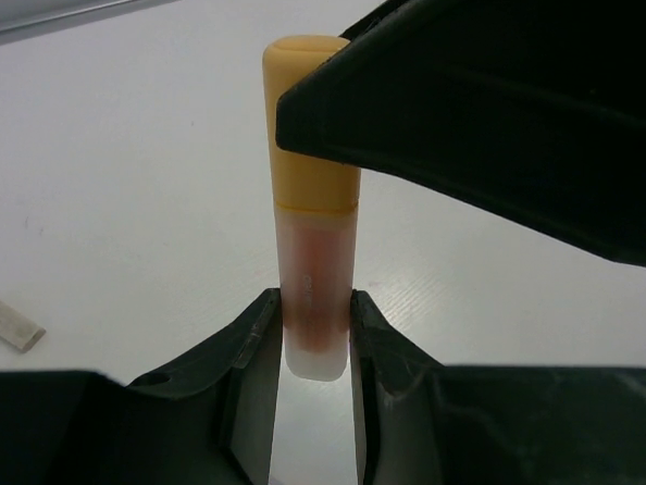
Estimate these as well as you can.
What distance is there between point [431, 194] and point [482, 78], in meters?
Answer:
About 0.409 meters, straight-line.
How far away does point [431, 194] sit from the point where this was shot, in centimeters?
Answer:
About 46.8 centimeters from the camera.
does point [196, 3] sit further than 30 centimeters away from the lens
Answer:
yes
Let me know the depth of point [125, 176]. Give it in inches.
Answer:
Roughly 16.3 inches.
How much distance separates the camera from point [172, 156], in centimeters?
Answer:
About 43.2 centimeters.
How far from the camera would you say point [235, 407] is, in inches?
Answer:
Its depth is about 3.0 inches.
